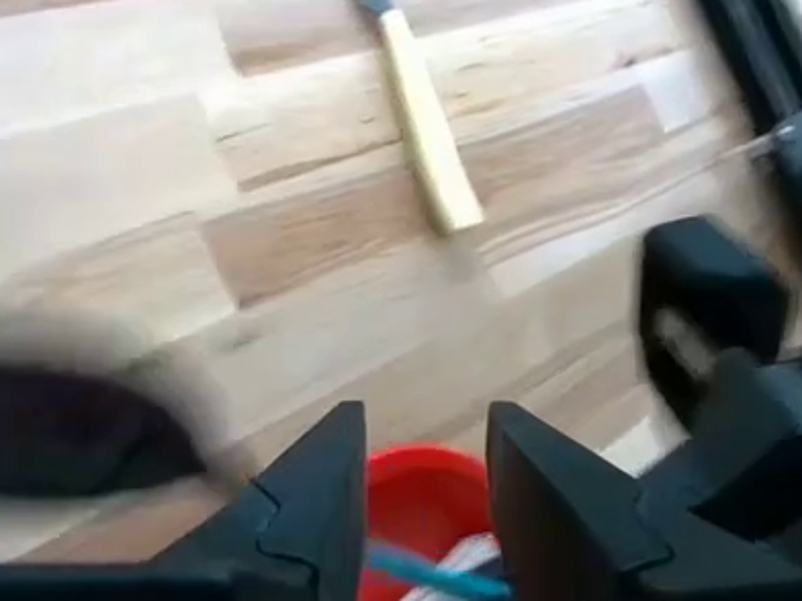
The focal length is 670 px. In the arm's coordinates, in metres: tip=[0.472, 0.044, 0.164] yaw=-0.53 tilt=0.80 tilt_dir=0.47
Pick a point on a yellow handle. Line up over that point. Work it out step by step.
Yellow handle: at (440, 170)
Where the gripper would land: (195, 484)
Gap right in the picture ≈ 0.095 m
Gap up in the picture ≈ 0.141 m
Picture right, in the arm's axes = (cos(yaw), sin(yaw)) = (cos(-0.53), sin(-0.53)) = (0.863, -0.506)
Picture up, in the arm's axes = (-sin(yaw), cos(yaw)) = (0.506, 0.863)
Move = gap right × picture right + gap up × picture up = 0.095 × (0.863, -0.506) + 0.141 × (0.506, 0.863) = (0.153, 0.074) m
Goal = tip + move = (0.472, 0.044) + (0.153, 0.074) = (0.625, 0.118) m
Distance to move = √(0.153² + 0.074²) = 0.170 m
Lined up to begin with (within 0.02 m)? 0.170 ≥ 0.02, so no
